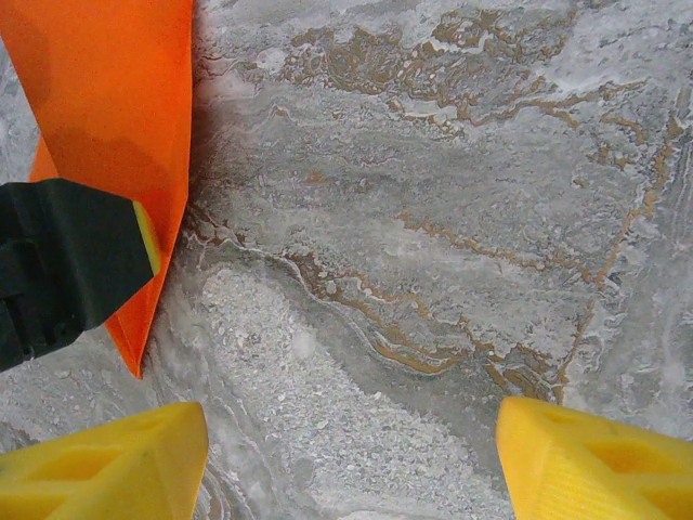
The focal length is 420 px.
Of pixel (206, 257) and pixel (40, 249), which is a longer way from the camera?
pixel (206, 257)

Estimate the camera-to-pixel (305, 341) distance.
0.187 meters

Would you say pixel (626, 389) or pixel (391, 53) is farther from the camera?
pixel (391, 53)

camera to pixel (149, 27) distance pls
0.222 meters

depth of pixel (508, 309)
0.150 meters

